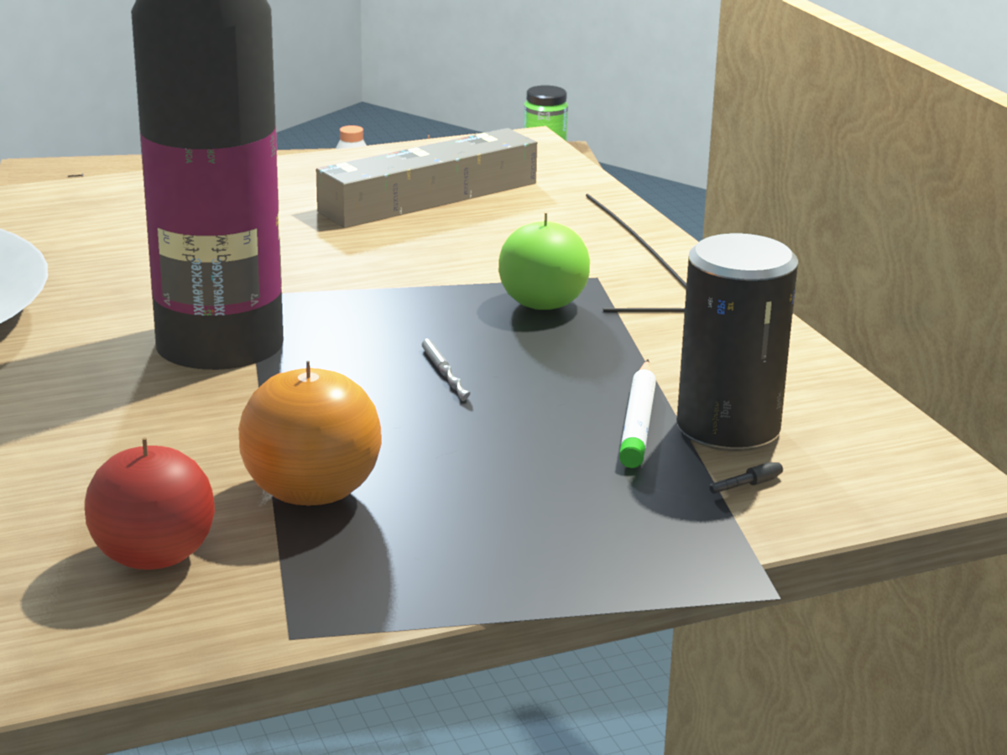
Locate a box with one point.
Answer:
(425, 177)

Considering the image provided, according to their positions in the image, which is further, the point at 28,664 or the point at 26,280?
the point at 26,280

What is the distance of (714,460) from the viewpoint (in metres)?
1.092

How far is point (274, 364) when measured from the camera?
1.198 meters

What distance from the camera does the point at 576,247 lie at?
1262mm

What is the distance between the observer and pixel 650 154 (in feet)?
13.697

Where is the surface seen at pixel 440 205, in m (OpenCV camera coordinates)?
(-0.052, -0.143, 1.473)

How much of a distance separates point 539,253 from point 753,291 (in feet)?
0.784

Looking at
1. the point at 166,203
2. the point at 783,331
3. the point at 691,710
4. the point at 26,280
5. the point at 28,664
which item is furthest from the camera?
the point at 691,710

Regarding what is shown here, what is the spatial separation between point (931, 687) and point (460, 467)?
64.2cm

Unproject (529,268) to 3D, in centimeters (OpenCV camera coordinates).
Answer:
(1.8, -7.7, 125.2)

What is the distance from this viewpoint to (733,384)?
107.7cm

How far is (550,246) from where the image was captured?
1253 mm

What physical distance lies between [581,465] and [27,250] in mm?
484

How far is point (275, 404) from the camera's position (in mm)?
996

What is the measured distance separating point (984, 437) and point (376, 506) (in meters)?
0.590

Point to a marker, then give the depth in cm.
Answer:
(638, 418), 110.6 cm

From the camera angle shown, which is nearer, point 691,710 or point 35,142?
point 691,710

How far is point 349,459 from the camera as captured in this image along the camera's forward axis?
99.8cm
